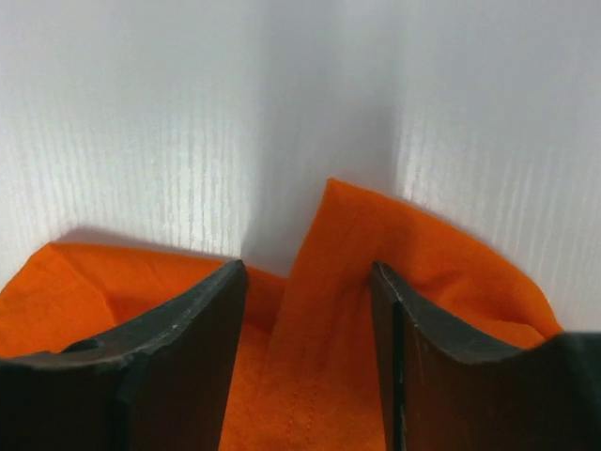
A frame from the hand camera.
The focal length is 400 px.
Question: Work out how far the spot at pixel x=215, y=43 is from the camera's viewpoint.
Answer: 5.2 inches

Question: Is the separation between the spot at pixel x=430, y=296 and the camera under 10 inches? Yes or no?
Answer: yes

Question: Could you estimate how far the spot at pixel x=441, y=87 is from the camera?
Answer: 5.2 inches

Question: Find the distance between the spot at pixel x=361, y=340 and the camera.
Answer: 5.8 inches

Question: What's the length of the vector from the spot at pixel x=361, y=340 to the spot at pixel x=430, y=296?
Answer: 1.2 inches

Question: please estimate depth for the spot at pixel x=579, y=287
Answer: 6.0 inches

